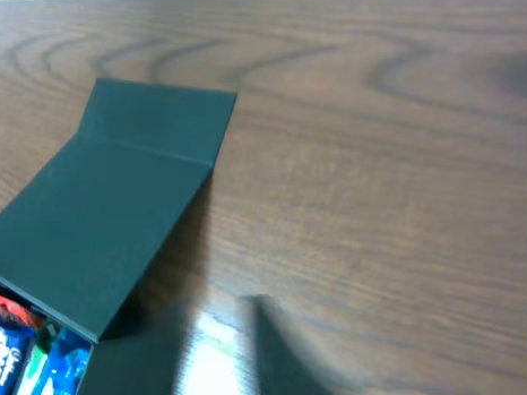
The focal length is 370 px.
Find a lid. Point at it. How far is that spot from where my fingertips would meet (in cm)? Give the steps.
Where the fingertips would meet: pixel (210, 324), depth ≈ 9.5 cm
Lid: pixel (68, 247), depth ≈ 33.7 cm
Forward = object depth − fingertip depth = 33.7 − 9.5 = 24.2 cm
Right of the fingertips ≈ -13.1 cm
Down from the fingertips ≈ 1.8 cm
Straight-line distance = √(forward² + right² + down²) = √(24.2² + (-13.1)² + 1.8²) = 27.6 cm
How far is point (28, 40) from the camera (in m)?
0.56
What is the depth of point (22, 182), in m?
0.48
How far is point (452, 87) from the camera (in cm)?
28.2
